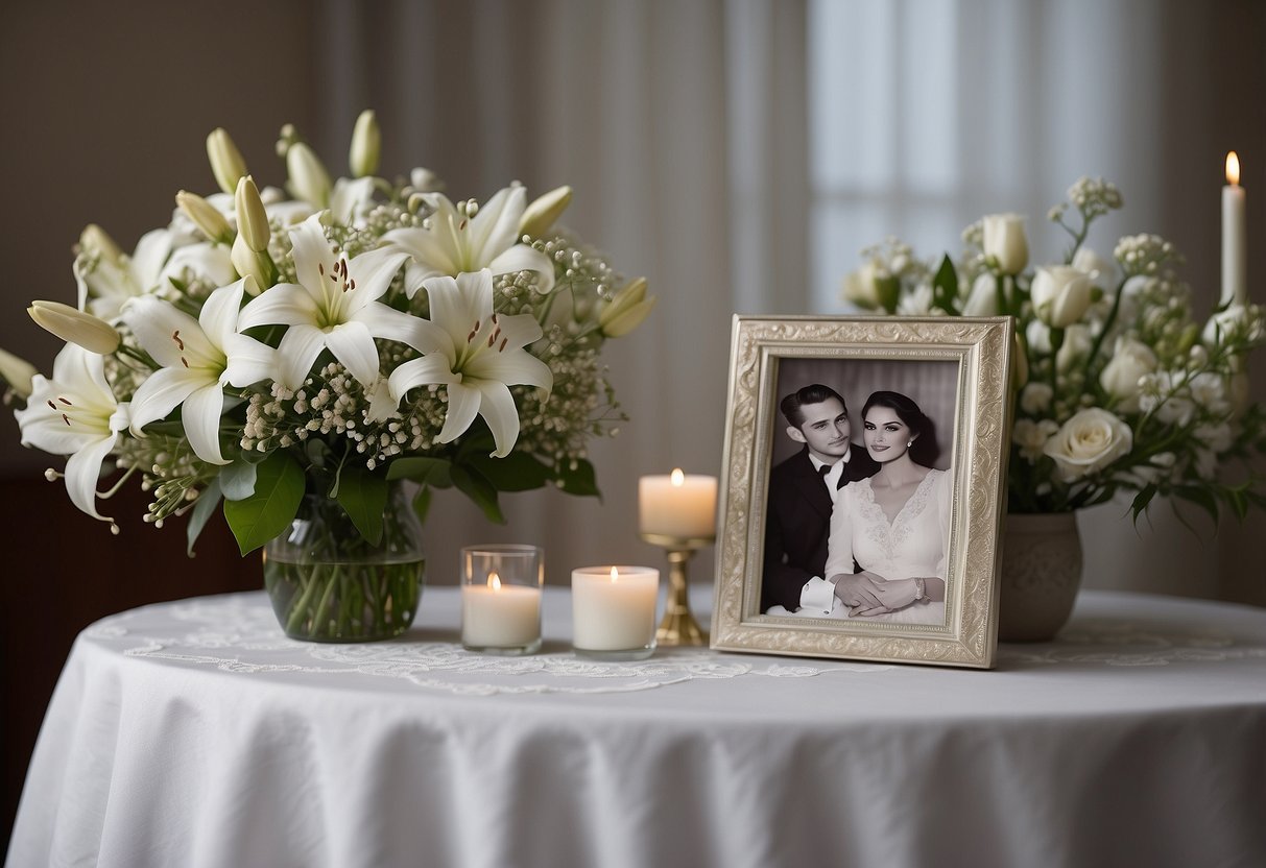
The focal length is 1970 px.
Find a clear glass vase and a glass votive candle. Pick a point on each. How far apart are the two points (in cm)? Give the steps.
Clear glass vase: pixel (345, 572), depth ≈ 144.6 cm
Glass votive candle: pixel (501, 599), depth ≈ 140.5 cm
Gap in the image plane ≈ 11.8 cm
Depth gap = 144.6 − 140.5 = 4.1 cm
Straight-line distance = √(gap in the image plane² + depth gap²) = √(11.8² + 4.1²) = 12.5 cm
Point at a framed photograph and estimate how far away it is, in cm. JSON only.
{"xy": [863, 488], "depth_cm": 139.8}
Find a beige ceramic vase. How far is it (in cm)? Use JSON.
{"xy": [1038, 575], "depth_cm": 146.6}
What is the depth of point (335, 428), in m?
1.400
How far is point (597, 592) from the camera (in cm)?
137.4
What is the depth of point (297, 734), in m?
1.275
